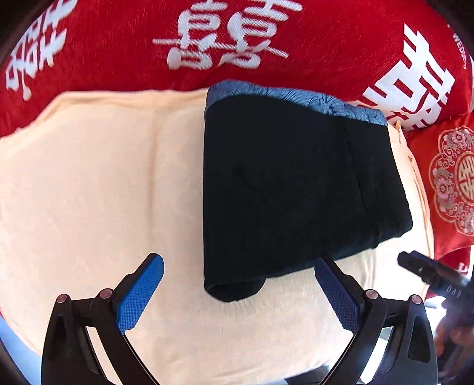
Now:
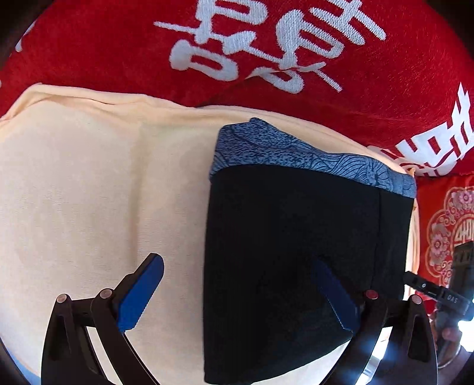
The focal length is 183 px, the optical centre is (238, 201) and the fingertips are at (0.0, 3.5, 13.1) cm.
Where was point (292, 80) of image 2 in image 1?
[251, 59]
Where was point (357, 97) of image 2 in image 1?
[302, 58]
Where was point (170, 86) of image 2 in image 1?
[171, 80]
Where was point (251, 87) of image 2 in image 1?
[224, 70]
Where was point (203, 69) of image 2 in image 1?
[189, 65]
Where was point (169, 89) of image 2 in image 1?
[170, 82]
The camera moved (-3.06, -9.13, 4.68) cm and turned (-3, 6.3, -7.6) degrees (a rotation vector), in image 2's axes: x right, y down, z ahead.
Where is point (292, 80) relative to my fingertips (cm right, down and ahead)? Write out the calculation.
In image 1: (251, 59)
Lens distortion: noticeable, but triangulation still works here
Corrected for the turn = (251, 59) rotated by (3, -6.3, 7.6) degrees = (251, 46)
Parallax in x = 251 - 292 = -41 px
Pixels from centre = 251 - 238 = 13 px
Depth = (focal length · move right - pixels from centre · move ahead) / parallax = (183 · (-3.06) - 13 · 4.68) / (-41) = (-559.98 - 60.84) / (-41) = -620.82 / (-41) = 15.1 cm
Right of the camera ≈ 5.5 cm
Down from the camera ≈ -12.4 cm
Offset = (right, down, depth) - fingertips = (5.5, -12.4, 15.1) - (0.0, 3.5, 13.1) = (5.5, -15.9, 2.0) cm
Is that point where the fingertips would close? no
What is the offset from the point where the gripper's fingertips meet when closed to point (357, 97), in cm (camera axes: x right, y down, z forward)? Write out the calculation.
In image 1: (302, 58)
Lens distortion: noticeable, but triangulation still works here
Corrected for the turn = (302, 58) rotated by (3, -6.3, 7.6) degrees = (301, 56)
Parallax in x = 301 - 357 = -56 px
Pixels from centre = 301 - 238 = 63 px
Depth = (focal length · move right - pixels from centre · move ahead) / parallax = (183 · (-3.06) - 63 · 4.68) / (-56) = (-559.98 - 294.84) / (-56) = -854.82 / (-56) = 15.3 cm
Right of the camera ≈ 13.8 cm
Down from the camera ≈ -12.1 cm
Offset = (right, down, depth) - fingertips = (13.8, -12.1, 15.3) - (0.0, 3.5, 13.1) = (13.8, -15.6, 2.2) cm
Is that point where the fingertips would close? no
